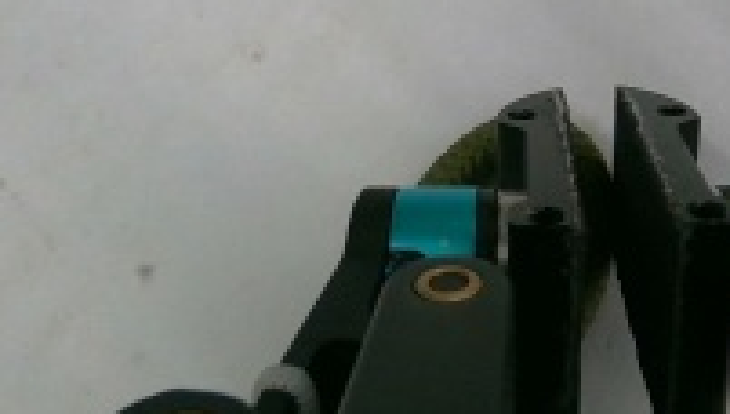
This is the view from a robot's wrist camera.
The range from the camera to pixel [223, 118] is 12 centimeters.
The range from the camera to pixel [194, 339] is 11 centimeters.
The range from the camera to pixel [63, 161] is 13 centimeters.
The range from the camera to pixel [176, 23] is 13 centimeters.
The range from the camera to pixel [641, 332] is 8 centimeters.
